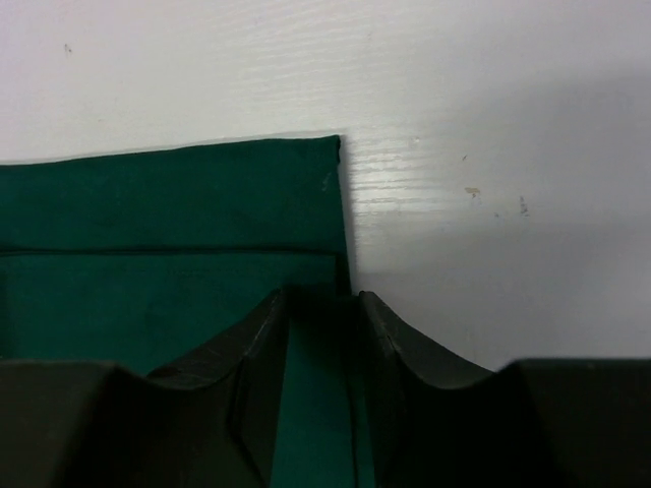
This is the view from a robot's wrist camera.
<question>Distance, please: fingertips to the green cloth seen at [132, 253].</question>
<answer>0.083 metres</answer>
